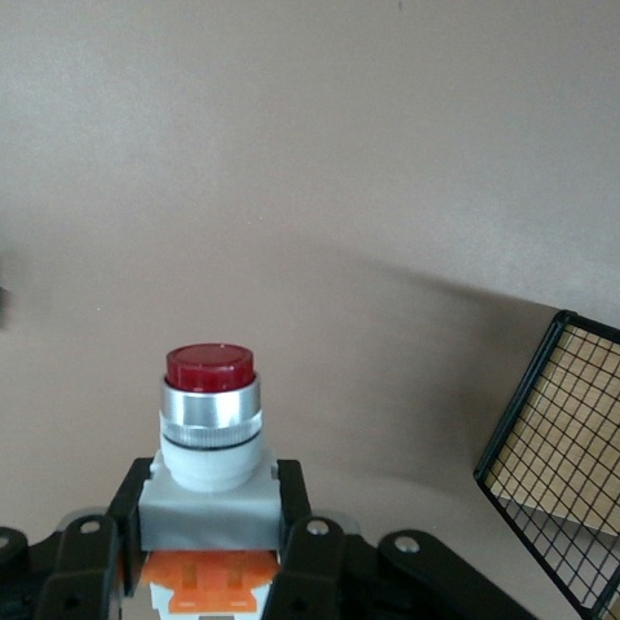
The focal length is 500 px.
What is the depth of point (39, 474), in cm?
44.0
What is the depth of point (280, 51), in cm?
35.3
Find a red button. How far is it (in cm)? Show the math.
Location: (212, 368)
Edges: (167, 368), (252, 368)
Size in pixels = 252 - 167 = 85 px
Real size ~ 2.2 cm
Distance from the camera = focal length * real size / size in pixels = 500 * 2.2 / 85 = 12.9 cm
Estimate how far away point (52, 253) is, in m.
0.393
